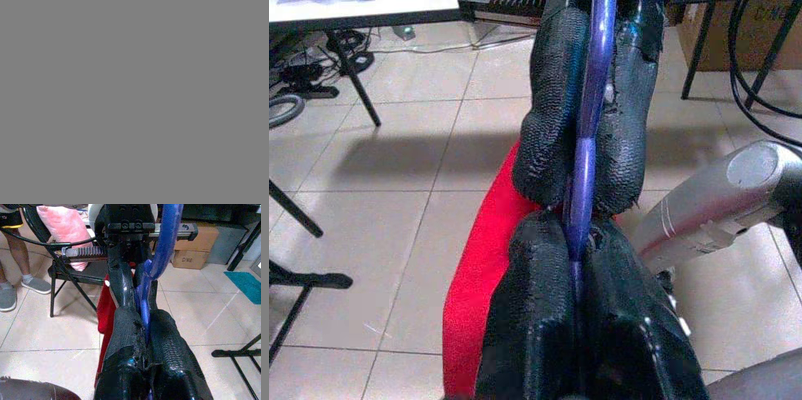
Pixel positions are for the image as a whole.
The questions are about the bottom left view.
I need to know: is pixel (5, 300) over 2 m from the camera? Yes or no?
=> No.
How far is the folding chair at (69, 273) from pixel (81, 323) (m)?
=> Approx. 0.370 m.
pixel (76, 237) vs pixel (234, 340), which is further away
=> Pixel (234, 340).
